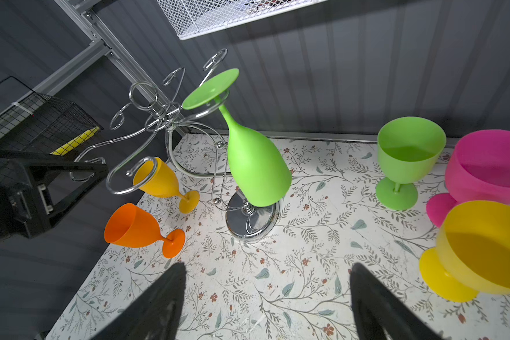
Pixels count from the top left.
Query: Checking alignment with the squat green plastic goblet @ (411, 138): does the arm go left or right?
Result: The squat green plastic goblet @ (411, 138)? right.
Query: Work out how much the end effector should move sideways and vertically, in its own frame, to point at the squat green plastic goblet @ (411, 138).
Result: Move the gripper 245 millimetres right and 25 millimetres down.
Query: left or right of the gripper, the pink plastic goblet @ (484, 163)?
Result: My answer: right.
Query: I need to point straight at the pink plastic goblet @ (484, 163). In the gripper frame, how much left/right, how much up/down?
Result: In the gripper's own frame, pointing the fingers straight at the pink plastic goblet @ (484, 163) calls for a shift of 314 millimetres right and 39 millimetres down.
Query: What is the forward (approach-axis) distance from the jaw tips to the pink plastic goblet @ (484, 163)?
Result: 182 millimetres ahead.
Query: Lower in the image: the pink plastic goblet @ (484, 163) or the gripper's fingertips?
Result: In the image, the gripper's fingertips appear lower than the pink plastic goblet @ (484, 163).
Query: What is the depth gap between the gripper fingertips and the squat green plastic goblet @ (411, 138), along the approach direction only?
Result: Approximately 243 millimetres.
